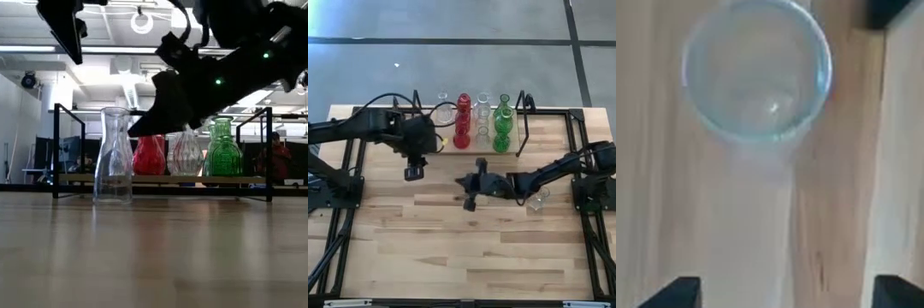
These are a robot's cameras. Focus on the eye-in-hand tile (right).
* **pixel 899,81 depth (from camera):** 33.4 cm
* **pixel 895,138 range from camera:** 33.1 cm
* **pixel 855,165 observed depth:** 32.9 cm
